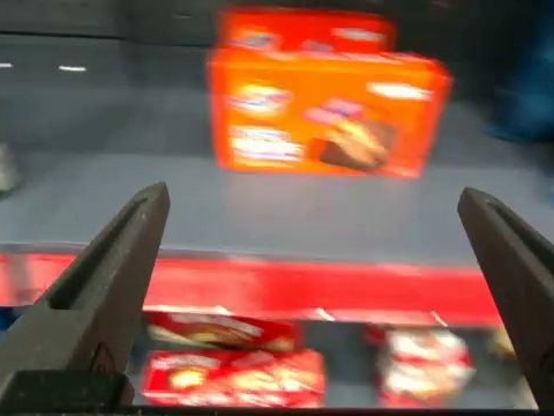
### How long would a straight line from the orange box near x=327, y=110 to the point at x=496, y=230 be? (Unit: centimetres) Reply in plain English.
As the crow flies, the orange box near x=327, y=110 to the point at x=496, y=230 is 22.3 cm.

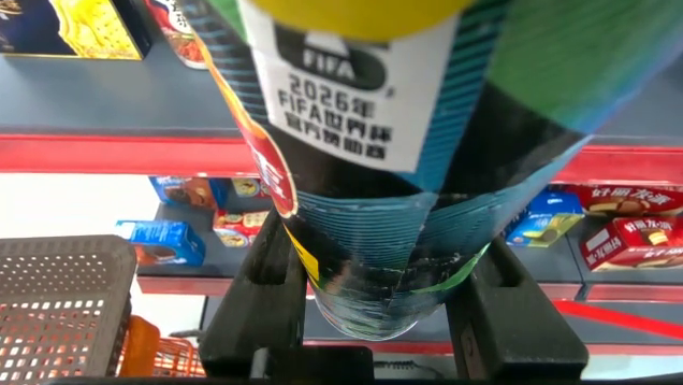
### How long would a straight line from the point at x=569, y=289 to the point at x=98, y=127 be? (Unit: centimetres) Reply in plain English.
As the crow flies, the point at x=569, y=289 to the point at x=98, y=127 is 78.6 cm.

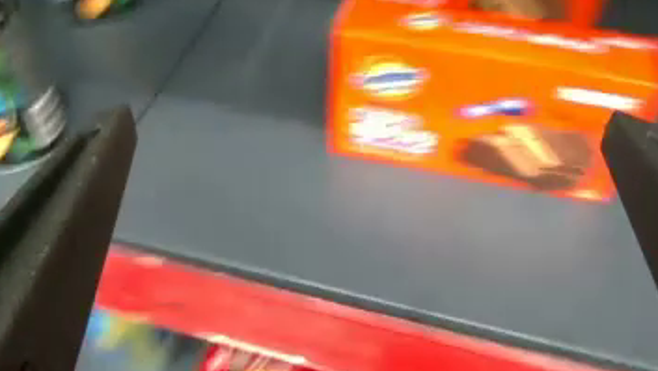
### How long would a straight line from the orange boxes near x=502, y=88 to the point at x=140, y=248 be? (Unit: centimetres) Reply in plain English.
As the crow flies, the orange boxes near x=502, y=88 to the point at x=140, y=248 is 21.9 cm.

